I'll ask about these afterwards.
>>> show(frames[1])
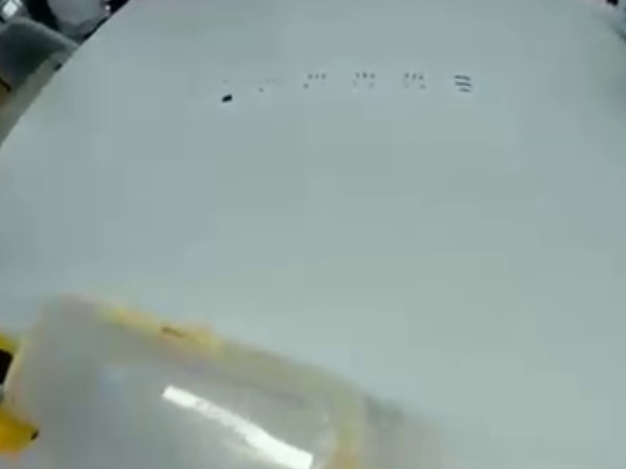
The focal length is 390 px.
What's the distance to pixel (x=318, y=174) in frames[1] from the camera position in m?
Pixel (x=318, y=174) in frames[1] sits about 0.264 m away.

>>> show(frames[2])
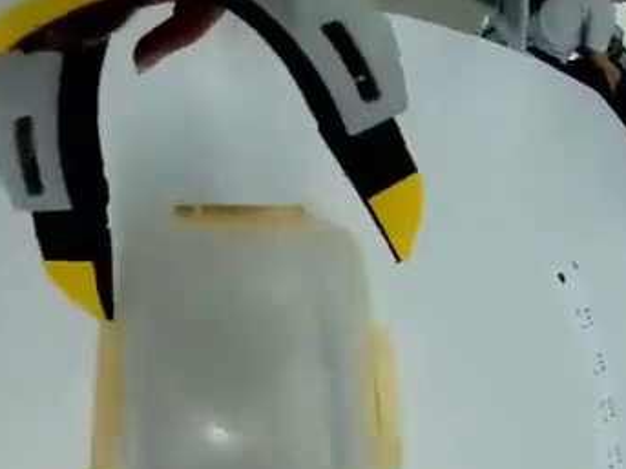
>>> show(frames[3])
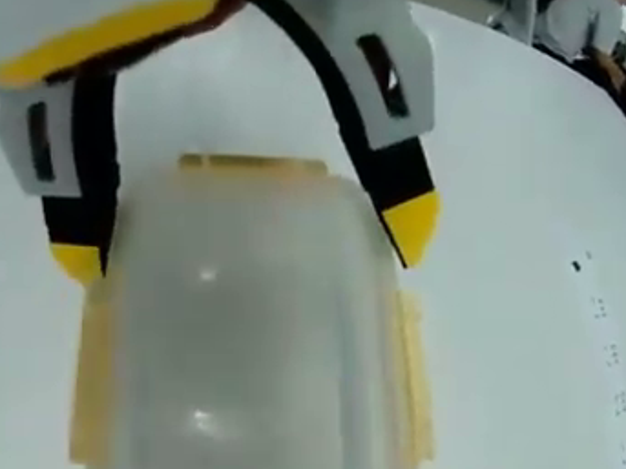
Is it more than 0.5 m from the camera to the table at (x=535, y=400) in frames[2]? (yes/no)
no

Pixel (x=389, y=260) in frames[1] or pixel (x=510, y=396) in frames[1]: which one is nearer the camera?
Pixel (x=510, y=396) in frames[1], it seems.

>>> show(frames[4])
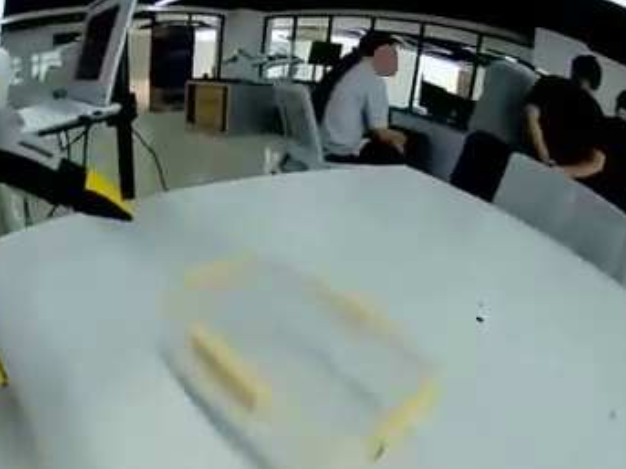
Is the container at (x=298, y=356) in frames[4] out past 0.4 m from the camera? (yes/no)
no

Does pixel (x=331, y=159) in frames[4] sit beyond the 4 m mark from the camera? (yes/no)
no

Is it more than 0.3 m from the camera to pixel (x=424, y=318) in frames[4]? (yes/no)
yes

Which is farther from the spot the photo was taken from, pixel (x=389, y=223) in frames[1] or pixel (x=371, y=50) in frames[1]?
Pixel (x=371, y=50) in frames[1] lies farther out.

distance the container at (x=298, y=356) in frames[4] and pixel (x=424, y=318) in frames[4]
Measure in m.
Just about 0.163 m.

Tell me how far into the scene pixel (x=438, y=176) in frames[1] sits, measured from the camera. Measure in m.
It's roughly 0.244 m from the lens.

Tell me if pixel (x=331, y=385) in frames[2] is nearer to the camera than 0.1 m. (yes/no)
no

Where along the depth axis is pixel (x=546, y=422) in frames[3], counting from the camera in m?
Estimated at 0.204 m.

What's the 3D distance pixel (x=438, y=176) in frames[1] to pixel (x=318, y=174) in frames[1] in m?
0.081 m

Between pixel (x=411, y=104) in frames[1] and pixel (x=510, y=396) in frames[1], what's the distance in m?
About 0.219 m, straight-line.

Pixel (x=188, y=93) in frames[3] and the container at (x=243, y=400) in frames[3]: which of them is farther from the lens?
Farther: pixel (x=188, y=93) in frames[3]

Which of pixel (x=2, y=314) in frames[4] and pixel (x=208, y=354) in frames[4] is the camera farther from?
My answer is pixel (x=2, y=314) in frames[4].

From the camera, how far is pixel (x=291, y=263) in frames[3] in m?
0.168 m or so.

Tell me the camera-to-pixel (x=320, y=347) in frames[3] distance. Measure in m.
It's 0.155 m away.

